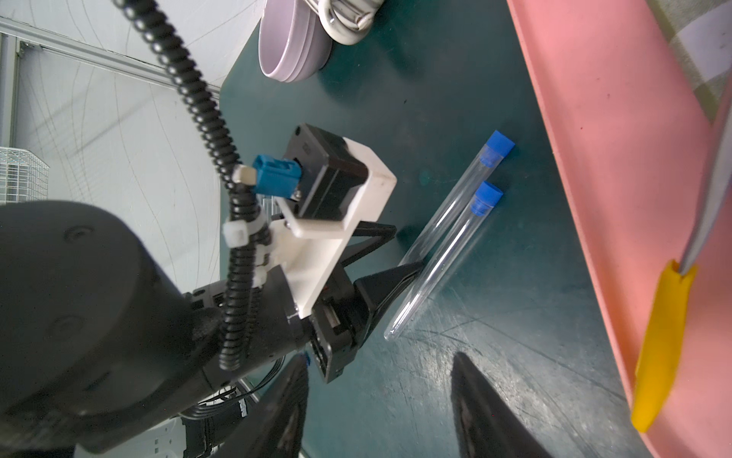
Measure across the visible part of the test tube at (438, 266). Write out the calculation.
True size ≈ 16.6 cm
Edge pixels: (388, 340), (494, 185)
Apparent size = √((494 - 388)² + (340 - 185)²) = 188 px
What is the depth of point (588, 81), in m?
0.14
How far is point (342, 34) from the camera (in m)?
0.24
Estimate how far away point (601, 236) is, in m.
0.14
